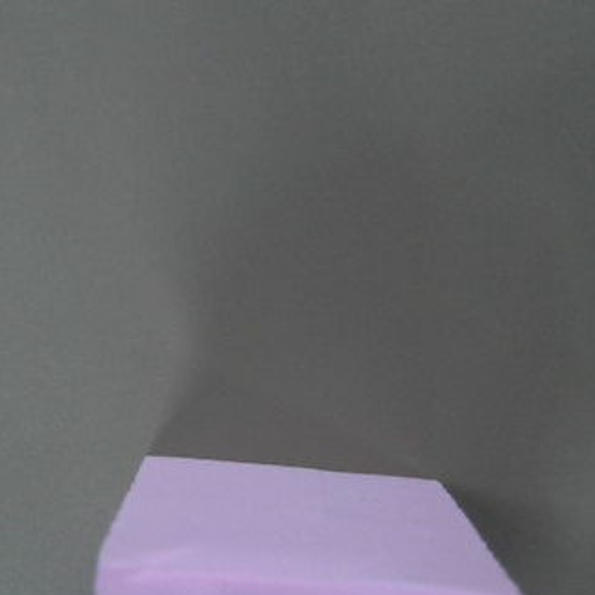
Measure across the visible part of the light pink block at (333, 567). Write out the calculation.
Actual size ≈ 6.5 cm
Edges: (98, 567), (500, 567)
Apparent size = 500 − 98 = 402 px
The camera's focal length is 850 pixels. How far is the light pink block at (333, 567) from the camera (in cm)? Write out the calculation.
Depth = focal length × actual size ÷ apparent size = 850 × 6.5 ÷ 402 = 13.7 cm
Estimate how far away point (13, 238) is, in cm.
18.8
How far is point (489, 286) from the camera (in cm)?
18.4
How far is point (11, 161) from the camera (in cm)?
18.7
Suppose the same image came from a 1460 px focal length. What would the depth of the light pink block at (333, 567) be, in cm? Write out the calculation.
Depth = focal length × actual size ÷ apparent size = 1460 × 6.5 ÷ 402 = 23.6 cm
